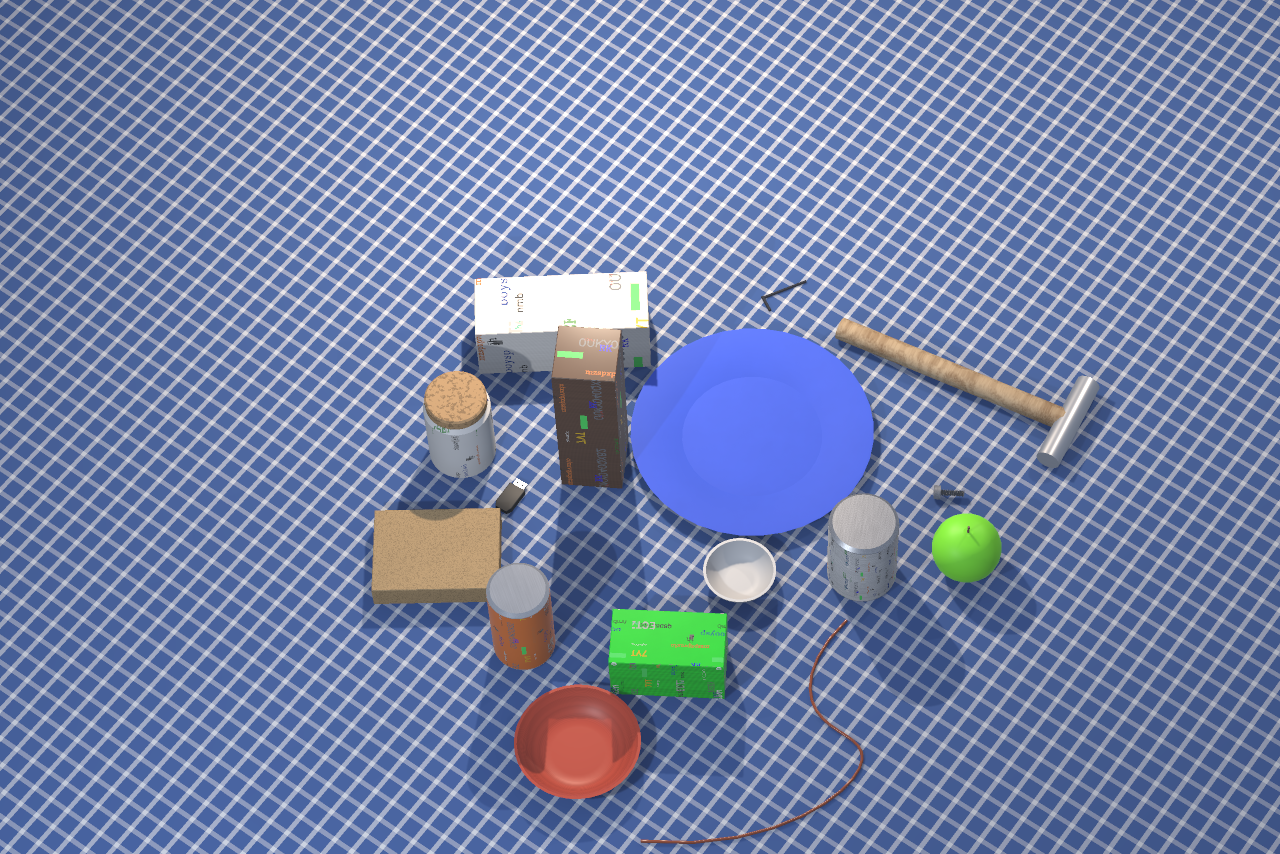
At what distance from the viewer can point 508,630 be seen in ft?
11.878

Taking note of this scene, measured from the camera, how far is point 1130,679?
366.9 cm

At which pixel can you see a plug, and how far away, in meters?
(511, 496), 3.799 meters

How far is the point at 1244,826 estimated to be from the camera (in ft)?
11.734

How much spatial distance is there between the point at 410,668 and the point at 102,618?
1.114 feet

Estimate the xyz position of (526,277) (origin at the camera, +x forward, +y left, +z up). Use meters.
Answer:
(3.862, 0.125, 0.165)

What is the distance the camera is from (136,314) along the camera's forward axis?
394.9 cm

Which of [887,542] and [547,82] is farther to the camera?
[547,82]

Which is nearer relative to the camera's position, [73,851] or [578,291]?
[73,851]

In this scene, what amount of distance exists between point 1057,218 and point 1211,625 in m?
0.544

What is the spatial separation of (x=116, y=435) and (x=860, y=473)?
2.700 feet

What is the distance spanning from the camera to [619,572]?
3.755 meters

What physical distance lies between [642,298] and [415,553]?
1.255ft

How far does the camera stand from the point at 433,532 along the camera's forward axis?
12.313 ft

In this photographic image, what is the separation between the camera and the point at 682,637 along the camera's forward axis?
3.631 m

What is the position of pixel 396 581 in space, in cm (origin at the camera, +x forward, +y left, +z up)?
(372.3, 26.0, -16.5)

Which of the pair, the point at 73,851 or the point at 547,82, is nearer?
the point at 73,851

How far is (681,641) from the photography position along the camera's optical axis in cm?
362.8
